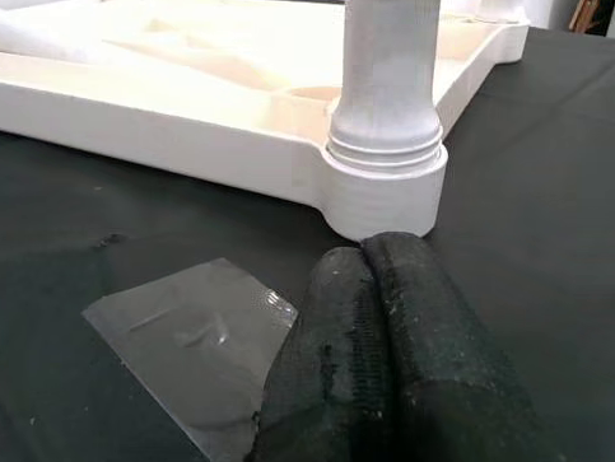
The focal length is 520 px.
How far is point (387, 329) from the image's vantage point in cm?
7.0

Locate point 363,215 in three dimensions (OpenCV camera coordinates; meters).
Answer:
(0.023, -0.006, 0.218)

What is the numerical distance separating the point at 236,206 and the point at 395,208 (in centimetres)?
7.7

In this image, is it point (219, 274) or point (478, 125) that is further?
point (478, 125)

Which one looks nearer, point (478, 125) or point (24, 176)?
point (24, 176)

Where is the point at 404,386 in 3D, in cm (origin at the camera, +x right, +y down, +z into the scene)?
(1.1, 1.9, 6.2)

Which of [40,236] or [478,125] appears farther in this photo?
[478,125]

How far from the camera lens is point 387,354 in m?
0.066

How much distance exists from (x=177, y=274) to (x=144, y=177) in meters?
0.092

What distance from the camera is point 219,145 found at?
25.5 cm

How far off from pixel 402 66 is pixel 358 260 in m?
0.126

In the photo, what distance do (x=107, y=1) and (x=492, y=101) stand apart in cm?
44.4

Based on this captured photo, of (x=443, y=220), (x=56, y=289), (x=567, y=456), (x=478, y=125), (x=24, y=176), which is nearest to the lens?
(x=567, y=456)

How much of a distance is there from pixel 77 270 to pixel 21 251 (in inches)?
1.27

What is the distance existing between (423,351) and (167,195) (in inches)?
8.43

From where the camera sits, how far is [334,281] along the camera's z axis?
0.080 m

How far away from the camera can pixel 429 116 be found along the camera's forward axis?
0.679 ft

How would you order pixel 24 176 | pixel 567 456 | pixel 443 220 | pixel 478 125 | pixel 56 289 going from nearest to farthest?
pixel 567 456 < pixel 56 289 < pixel 443 220 < pixel 24 176 < pixel 478 125

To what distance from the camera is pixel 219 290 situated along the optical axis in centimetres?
19.2

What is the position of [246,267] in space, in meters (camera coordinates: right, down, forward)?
(-0.024, 0.015, 0.205)

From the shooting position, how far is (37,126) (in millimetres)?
316

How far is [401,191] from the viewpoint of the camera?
0.693 ft

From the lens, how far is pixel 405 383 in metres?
0.061
